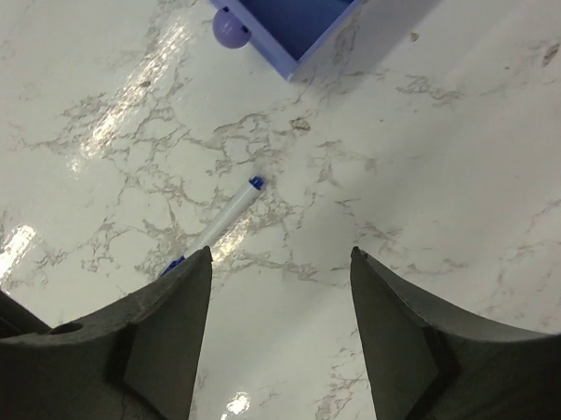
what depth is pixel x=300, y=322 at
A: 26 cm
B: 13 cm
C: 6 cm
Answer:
A: 26 cm
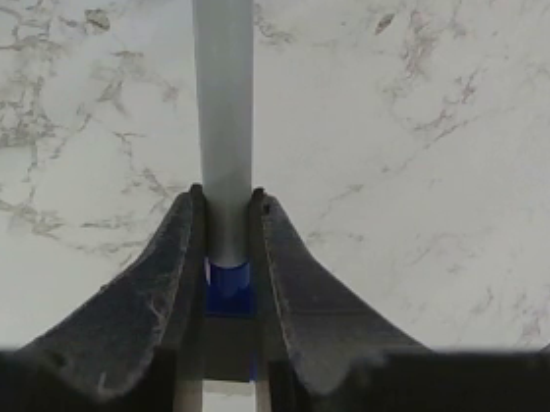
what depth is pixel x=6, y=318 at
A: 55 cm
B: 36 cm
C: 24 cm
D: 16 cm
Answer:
B: 36 cm
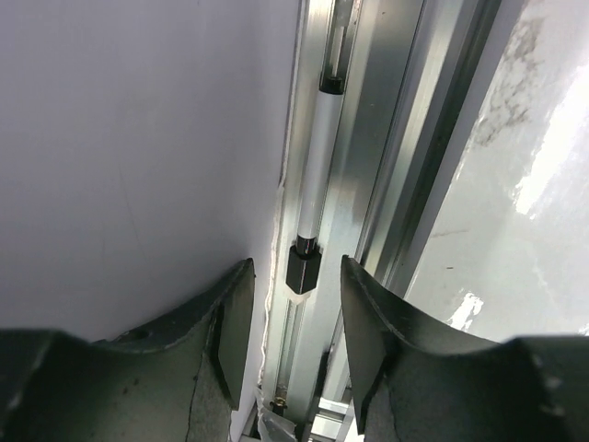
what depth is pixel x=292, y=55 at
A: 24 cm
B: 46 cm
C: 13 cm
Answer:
C: 13 cm
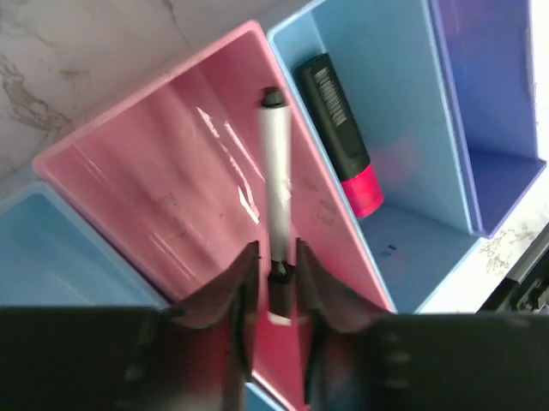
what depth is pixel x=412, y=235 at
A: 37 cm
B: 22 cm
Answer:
B: 22 cm
